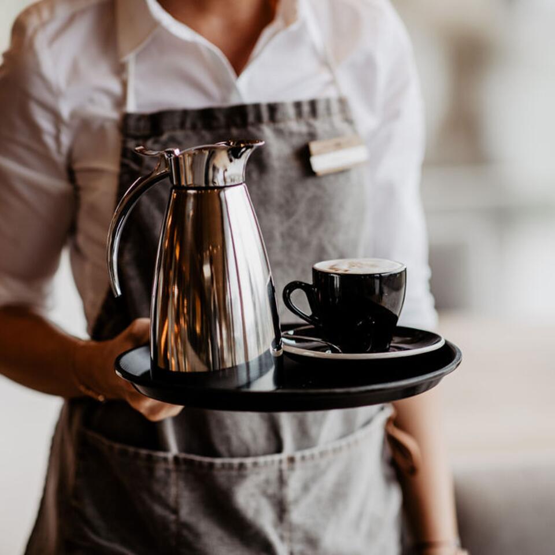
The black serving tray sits 98cm from the camera.
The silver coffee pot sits 99cm from the camera.
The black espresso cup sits 102cm from the camera.
